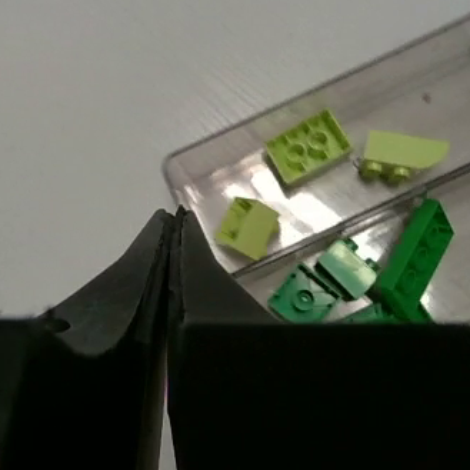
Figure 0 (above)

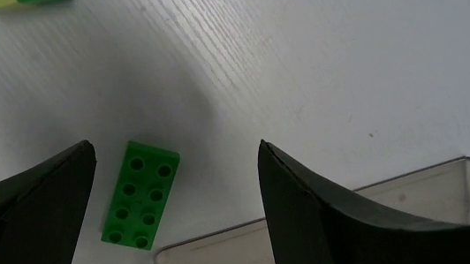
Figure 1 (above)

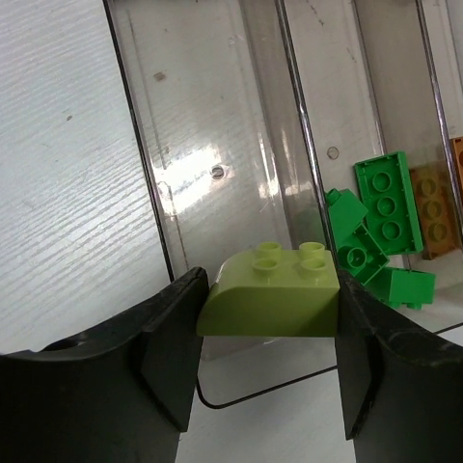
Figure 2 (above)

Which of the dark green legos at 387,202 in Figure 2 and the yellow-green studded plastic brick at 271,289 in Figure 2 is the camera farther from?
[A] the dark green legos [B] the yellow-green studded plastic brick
A
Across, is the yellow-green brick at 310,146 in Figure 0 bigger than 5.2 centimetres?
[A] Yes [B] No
B
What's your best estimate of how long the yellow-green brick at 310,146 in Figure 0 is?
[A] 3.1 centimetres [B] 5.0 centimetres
B
